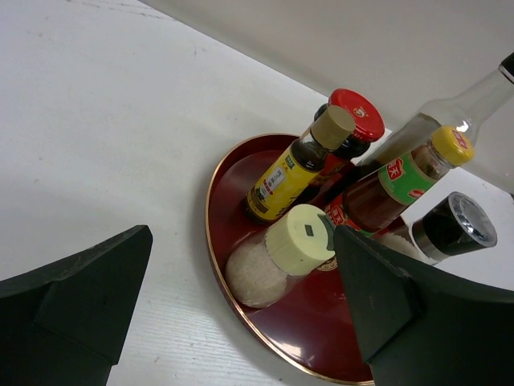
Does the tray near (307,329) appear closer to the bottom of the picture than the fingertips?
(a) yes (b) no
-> a
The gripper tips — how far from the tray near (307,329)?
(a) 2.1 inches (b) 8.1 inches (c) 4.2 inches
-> b
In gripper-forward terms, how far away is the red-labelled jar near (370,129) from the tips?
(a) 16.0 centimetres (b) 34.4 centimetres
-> a
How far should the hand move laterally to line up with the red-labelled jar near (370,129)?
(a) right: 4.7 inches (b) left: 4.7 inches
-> a
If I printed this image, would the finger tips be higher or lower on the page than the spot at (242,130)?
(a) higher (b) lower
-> b
